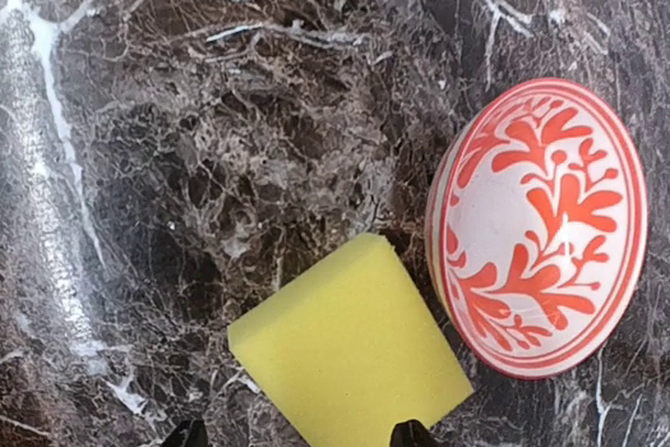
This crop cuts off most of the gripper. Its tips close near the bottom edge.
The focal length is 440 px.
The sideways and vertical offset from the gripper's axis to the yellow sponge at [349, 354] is 1.8 centimetres right and 2.5 centimetres down.
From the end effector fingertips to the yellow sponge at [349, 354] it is 6.6 centimetres.
